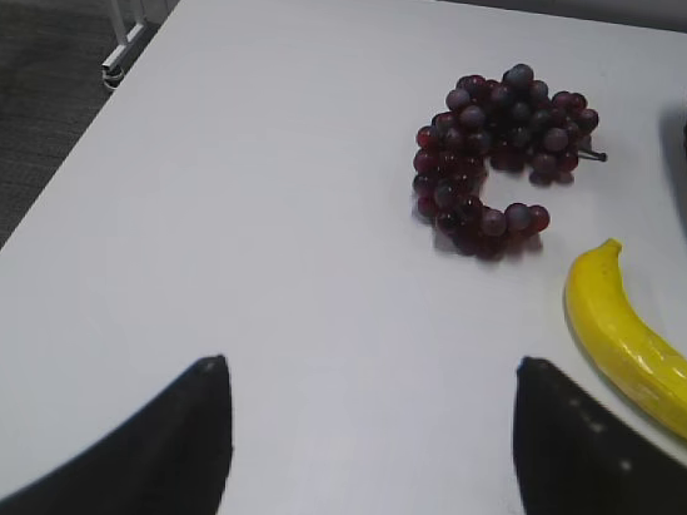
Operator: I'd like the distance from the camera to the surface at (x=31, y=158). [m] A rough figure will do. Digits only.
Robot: 1.52
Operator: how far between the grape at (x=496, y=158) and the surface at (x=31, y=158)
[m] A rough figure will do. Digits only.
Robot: 1.36
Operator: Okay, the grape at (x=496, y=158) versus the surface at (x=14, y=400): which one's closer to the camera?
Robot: surface at (x=14, y=400)
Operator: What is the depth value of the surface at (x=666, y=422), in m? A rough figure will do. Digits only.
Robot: 0.35
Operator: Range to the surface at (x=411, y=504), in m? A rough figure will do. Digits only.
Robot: 0.33
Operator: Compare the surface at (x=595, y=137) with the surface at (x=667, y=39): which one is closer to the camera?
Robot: surface at (x=595, y=137)
